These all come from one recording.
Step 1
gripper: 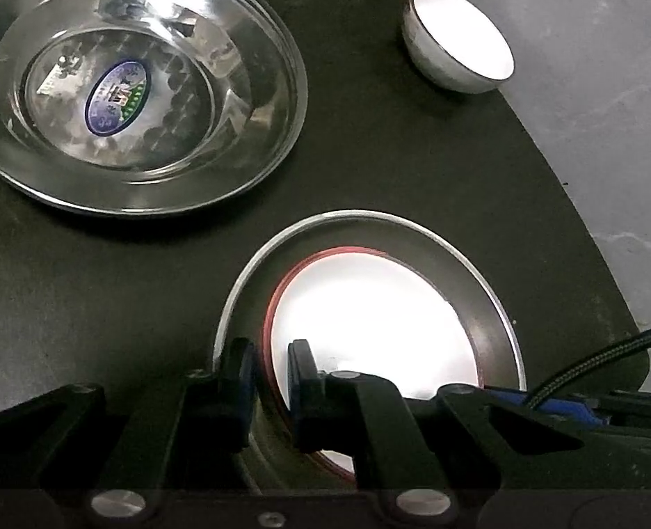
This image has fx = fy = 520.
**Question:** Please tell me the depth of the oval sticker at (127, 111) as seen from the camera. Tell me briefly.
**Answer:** Looks like 214 mm.

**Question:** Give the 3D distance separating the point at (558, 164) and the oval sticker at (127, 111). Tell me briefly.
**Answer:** approx 311 mm

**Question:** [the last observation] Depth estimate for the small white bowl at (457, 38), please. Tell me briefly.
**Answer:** Roughly 337 mm.

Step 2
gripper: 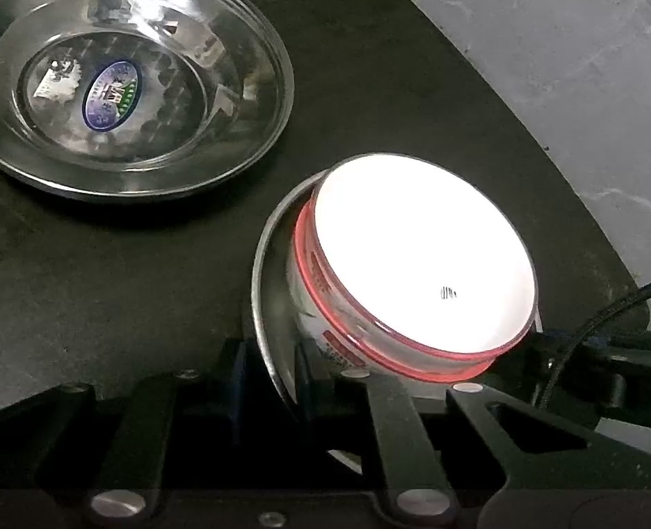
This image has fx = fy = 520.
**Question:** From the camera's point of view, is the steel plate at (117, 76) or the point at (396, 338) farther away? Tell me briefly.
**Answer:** The steel plate at (117, 76).

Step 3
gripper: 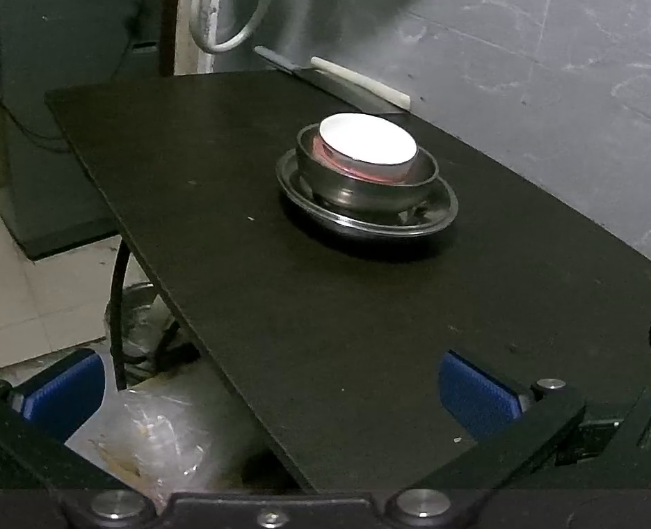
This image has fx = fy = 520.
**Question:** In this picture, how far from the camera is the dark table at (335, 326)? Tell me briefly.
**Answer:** About 355 mm from the camera.

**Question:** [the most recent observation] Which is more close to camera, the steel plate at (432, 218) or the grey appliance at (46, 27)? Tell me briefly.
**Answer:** The steel plate, it seems.

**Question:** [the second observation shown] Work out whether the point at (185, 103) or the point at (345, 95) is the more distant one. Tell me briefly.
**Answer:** The farther one is the point at (345, 95).

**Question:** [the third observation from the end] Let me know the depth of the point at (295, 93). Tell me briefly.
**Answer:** The depth is 233 mm.

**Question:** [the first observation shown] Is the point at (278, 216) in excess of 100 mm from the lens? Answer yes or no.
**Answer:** Yes.

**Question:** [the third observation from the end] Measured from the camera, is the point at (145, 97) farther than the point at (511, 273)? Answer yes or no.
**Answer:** No.

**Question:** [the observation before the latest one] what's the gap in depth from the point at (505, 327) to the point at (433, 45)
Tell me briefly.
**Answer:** Just about 207 mm.

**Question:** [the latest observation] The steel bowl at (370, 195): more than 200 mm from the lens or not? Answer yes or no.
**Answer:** Yes.

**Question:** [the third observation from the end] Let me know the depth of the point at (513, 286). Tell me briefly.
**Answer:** It's 296 mm away.

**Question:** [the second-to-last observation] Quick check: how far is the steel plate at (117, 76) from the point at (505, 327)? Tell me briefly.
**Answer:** About 205 mm apart.

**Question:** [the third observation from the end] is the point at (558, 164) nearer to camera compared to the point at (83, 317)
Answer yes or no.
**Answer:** No.

